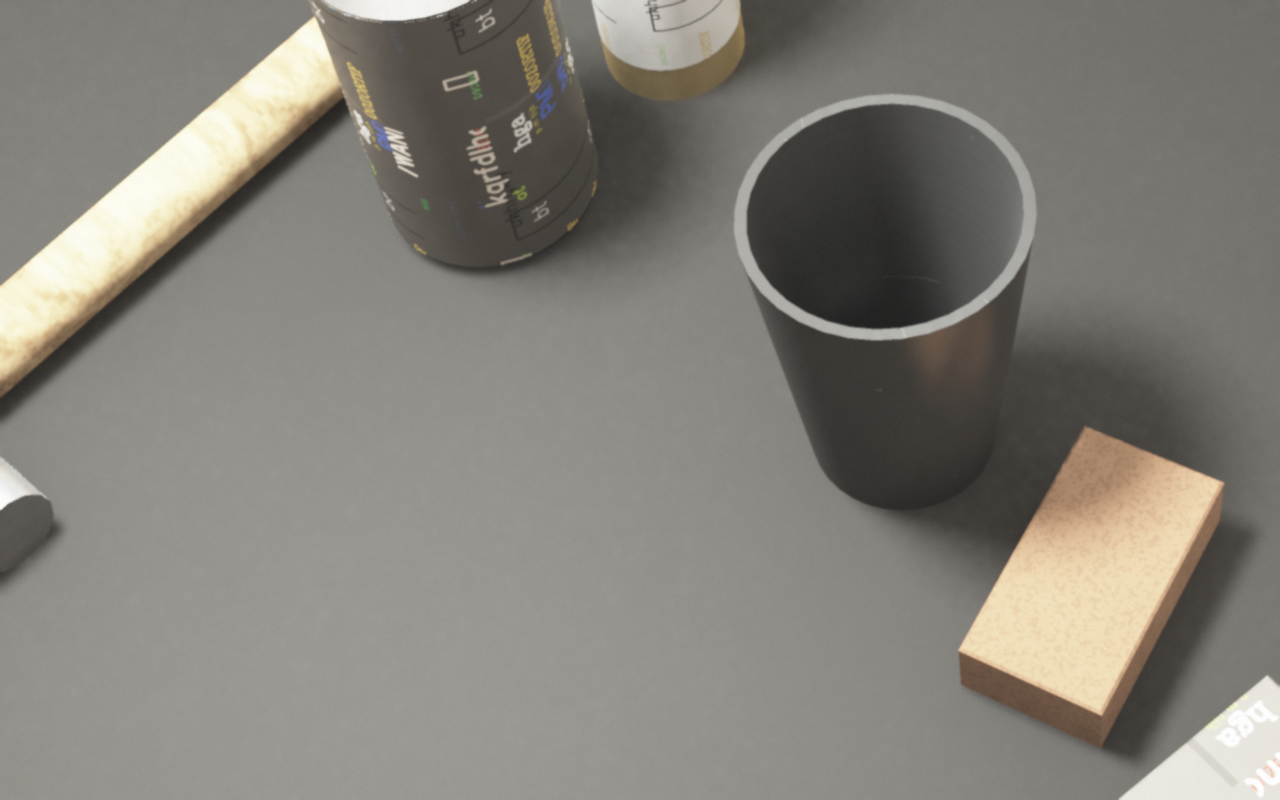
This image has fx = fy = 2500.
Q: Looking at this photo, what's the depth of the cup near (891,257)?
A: 26.7 in from the camera.
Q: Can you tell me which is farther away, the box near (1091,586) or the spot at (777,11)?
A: The spot at (777,11) lies farther out.
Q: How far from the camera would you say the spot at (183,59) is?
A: It's 31.9 in away.
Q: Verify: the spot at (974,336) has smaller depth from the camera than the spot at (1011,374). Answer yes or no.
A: yes
